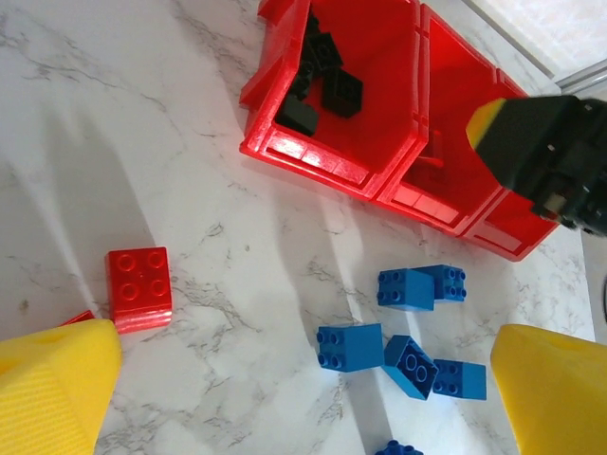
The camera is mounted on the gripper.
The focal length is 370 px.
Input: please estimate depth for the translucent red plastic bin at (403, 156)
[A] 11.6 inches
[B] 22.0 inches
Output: A
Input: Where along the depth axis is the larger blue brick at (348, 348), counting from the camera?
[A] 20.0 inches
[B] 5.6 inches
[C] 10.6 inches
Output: C
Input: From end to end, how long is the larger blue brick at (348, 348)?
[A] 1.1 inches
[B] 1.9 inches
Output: B
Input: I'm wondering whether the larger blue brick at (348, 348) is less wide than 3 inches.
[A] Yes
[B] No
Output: A
